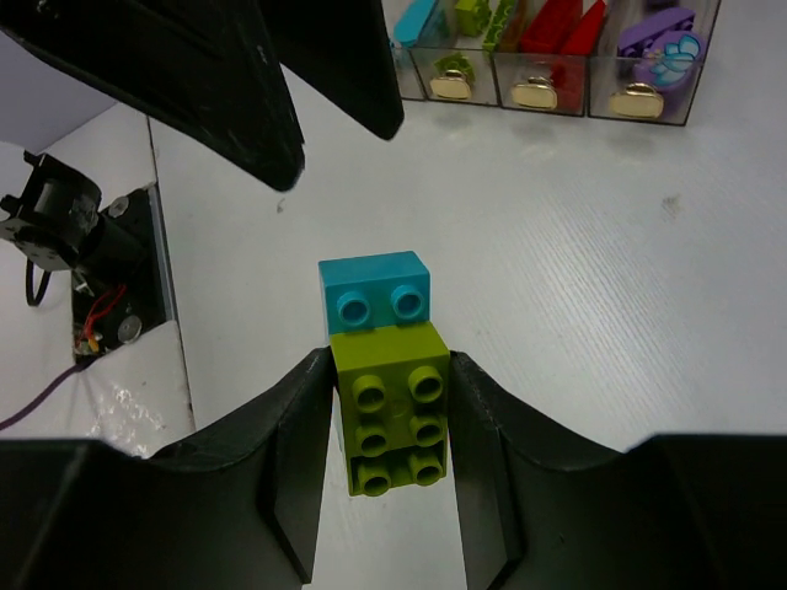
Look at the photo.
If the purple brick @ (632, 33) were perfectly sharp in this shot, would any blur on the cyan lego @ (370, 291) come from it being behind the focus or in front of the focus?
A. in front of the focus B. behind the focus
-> A. in front of the focus
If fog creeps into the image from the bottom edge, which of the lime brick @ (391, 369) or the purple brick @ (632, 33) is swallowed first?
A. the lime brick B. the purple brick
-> A. the lime brick
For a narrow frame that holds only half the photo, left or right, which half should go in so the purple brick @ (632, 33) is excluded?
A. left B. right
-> A. left
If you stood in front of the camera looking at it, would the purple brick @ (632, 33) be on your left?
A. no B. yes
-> B. yes
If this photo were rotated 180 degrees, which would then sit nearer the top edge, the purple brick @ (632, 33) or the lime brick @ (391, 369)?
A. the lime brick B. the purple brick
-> A. the lime brick
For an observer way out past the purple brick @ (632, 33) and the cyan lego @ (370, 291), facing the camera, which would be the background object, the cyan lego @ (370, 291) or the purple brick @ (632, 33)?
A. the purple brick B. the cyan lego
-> B. the cyan lego
